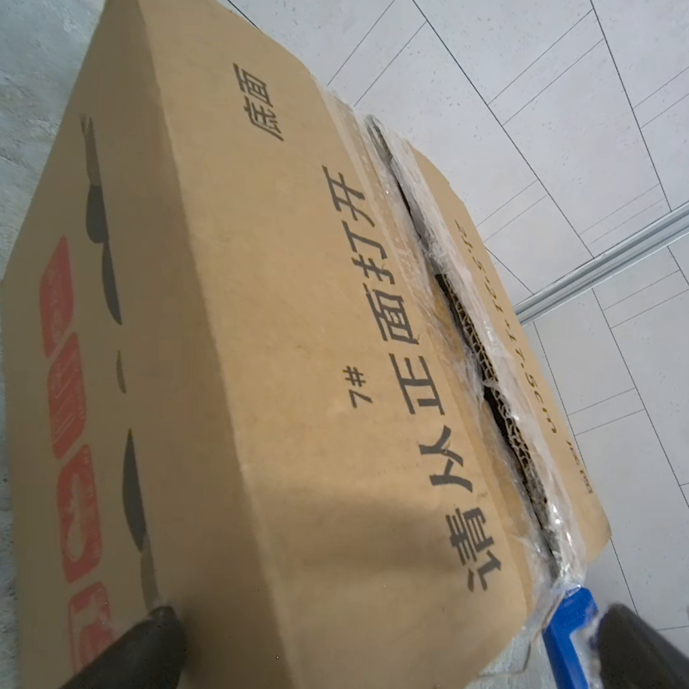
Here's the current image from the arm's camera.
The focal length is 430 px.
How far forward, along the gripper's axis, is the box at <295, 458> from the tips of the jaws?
Around 1.6 centimetres.

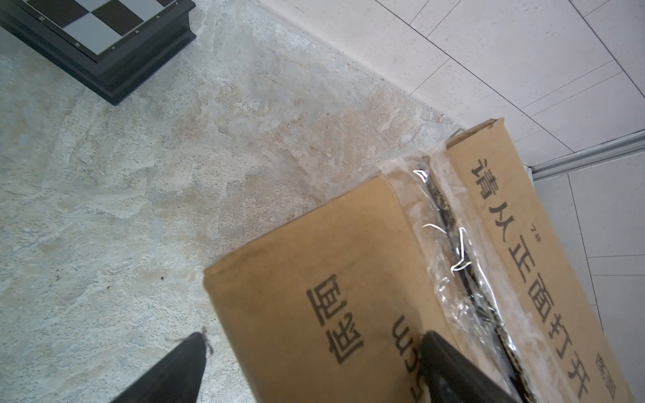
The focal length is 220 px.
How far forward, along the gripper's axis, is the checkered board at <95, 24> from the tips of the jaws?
Around 18.3 centimetres.

